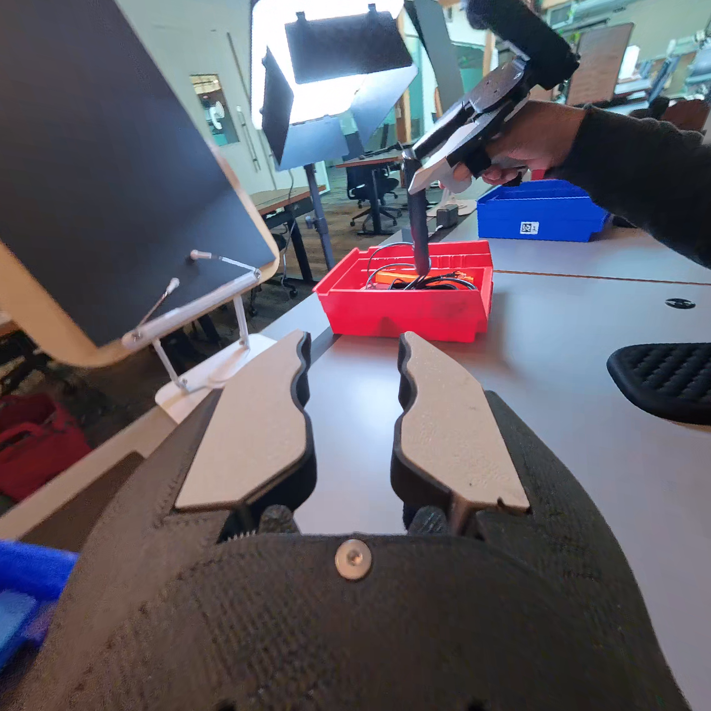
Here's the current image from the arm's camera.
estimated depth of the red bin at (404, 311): 49.8 cm
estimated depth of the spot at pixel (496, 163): 36.3 cm
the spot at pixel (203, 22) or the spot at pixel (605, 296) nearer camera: The spot at pixel (605, 296)
